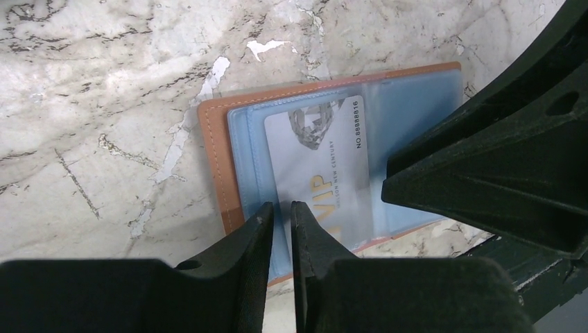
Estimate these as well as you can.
Comparing point 503,316 and point 511,198, the smaller distance from the camera belongs to point 503,316.
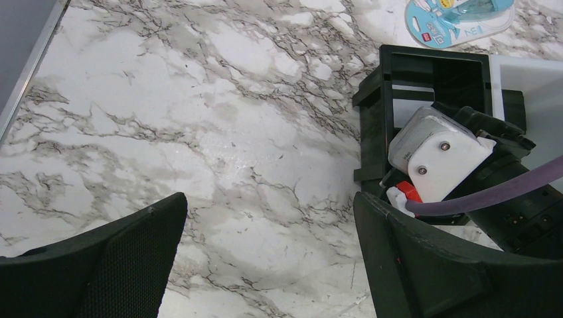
Comparing point 481,127 and point 404,53, the smaller distance from the camera belongs to point 481,127.
